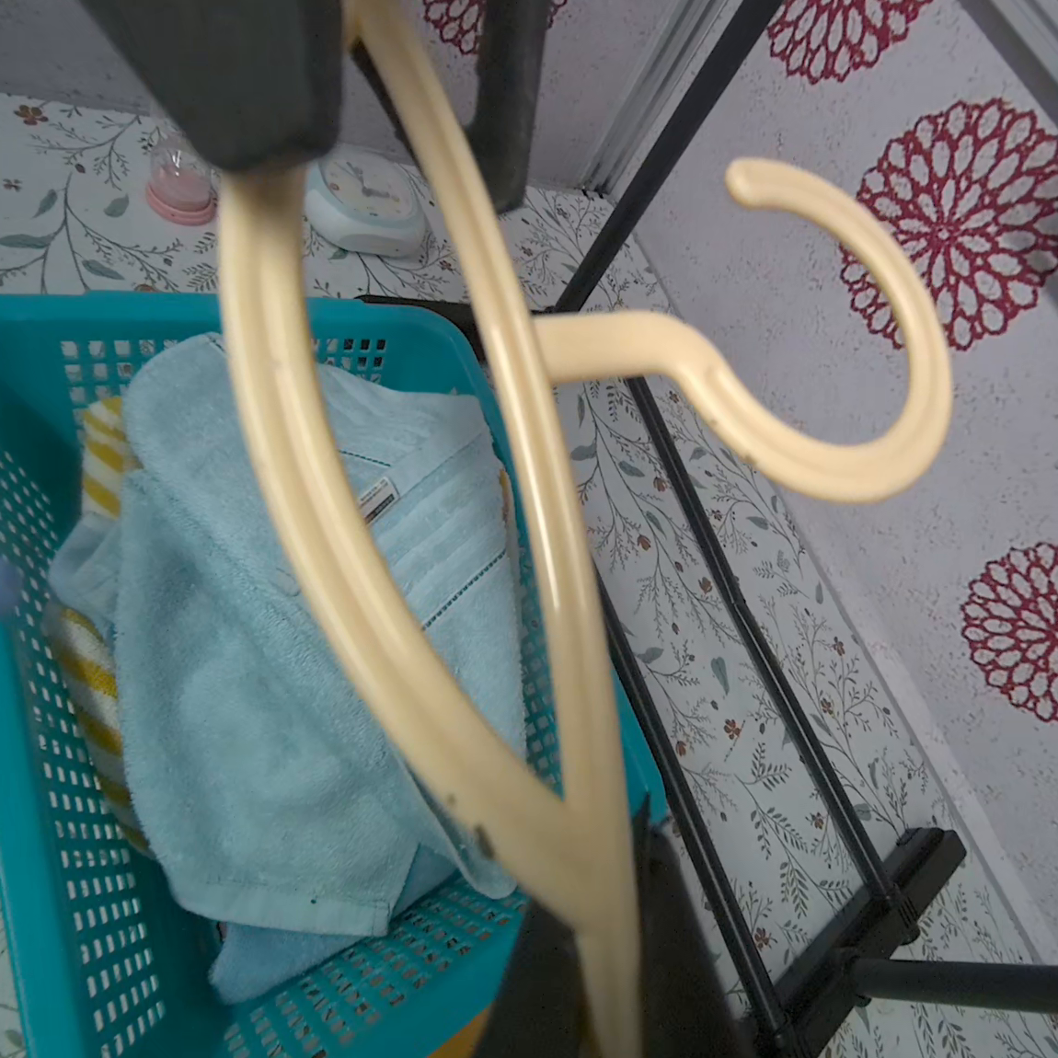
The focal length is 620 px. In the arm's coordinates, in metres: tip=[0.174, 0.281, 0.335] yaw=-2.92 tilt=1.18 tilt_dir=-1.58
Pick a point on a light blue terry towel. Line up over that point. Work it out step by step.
Light blue terry towel: pixel (285, 811)
Going straight down, the gripper lands at: (317, 974)
Error right in the picture ≈ -0.038 m
Error up in the picture ≈ 0.056 m
Picture right, in the arm's axes = (cos(yaw), sin(yaw)) = (cos(-2.92), sin(-2.92)) = (-0.976, -0.220)
Picture up, in the arm's axes = (-sin(yaw), cos(yaw)) = (0.220, -0.976)
Move = error right × picture right + error up × picture up = -0.038 × (-0.976, -0.220) + 0.056 × (0.220, -0.976) = (0.049, -0.046) m
Goal = tip + move = (0.174, 0.281) + (0.049, -0.046) = (0.223, 0.235) m
Length of the move = √(0.049² + (-0.046)²) = 0.067 m
Lined up before the move (within 0.02 m)? 0.067 ≥ 0.02, so no
